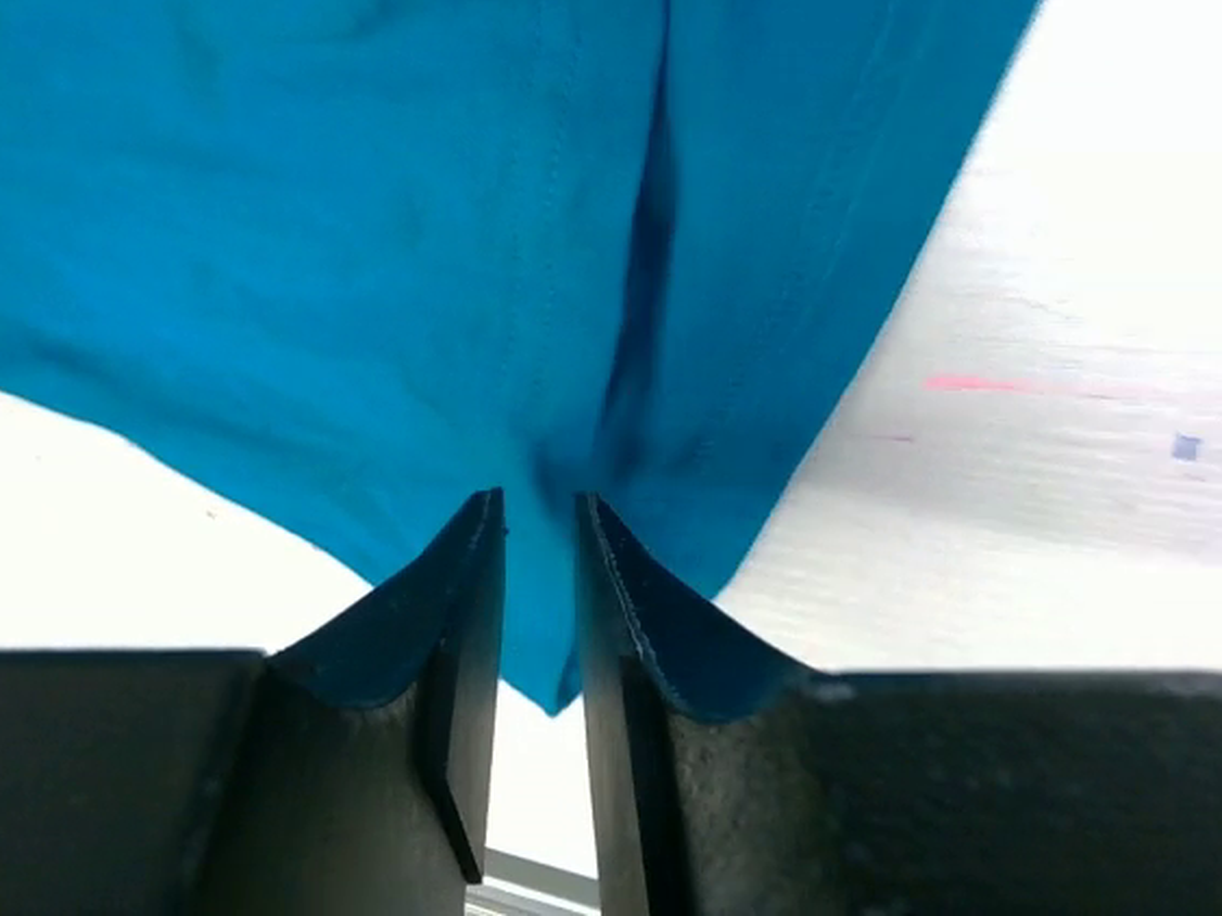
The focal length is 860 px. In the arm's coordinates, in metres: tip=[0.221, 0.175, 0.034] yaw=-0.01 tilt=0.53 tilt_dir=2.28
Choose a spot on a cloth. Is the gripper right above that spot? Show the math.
Cloth: pixel (380, 194)
Where the gripper would land: (575, 453)
Gap right in the image ≈ -0.035 m
Gap up in the image ≈ 0.048 m
Image right, in the arm's axes = (cos(yaw), sin(yaw)) = (cos(-0.01), sin(-0.01)) = (1.000, -0.010)
Image up, in the arm's axes = (-sin(yaw), cos(yaw)) = (0.010, 1.000)
Move = gap right * image right + gap up * image up = -0.035 * (1.000, -0.010) + 0.048 * (0.010, 1.000) = (-0.035, 0.048) m
Goal = tip + move = (0.221, 0.175) + (-0.035, 0.048) = (0.186, 0.223) m
Length of the move = sqrt((-0.035)^2 + 0.048^2) = 0.059 m
Lined up (within 0.02 m)? 0.059 >= 0.02, so no
